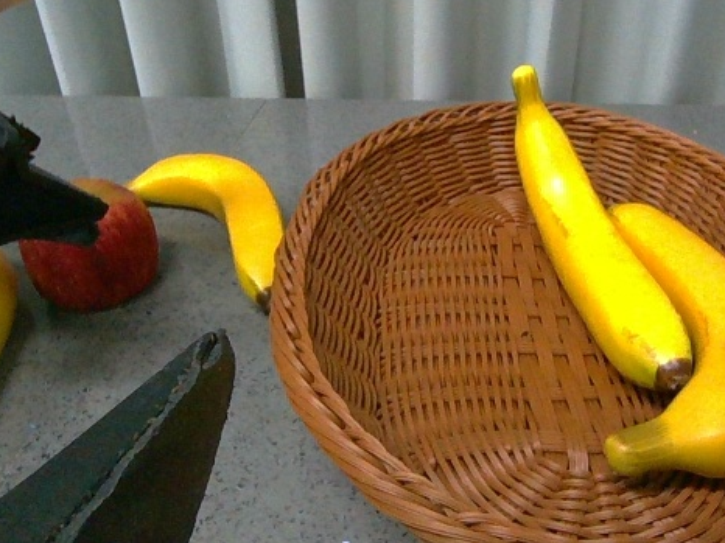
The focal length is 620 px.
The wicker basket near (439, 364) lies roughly 0.205 m from the fingertips.
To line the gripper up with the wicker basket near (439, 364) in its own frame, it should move 0.003 m right and 0.146 m down.
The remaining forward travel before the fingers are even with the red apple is 0.188 m.
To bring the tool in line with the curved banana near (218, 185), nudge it left.
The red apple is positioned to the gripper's left.
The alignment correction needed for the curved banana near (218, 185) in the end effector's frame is 0.138 m left and 0.123 m down.
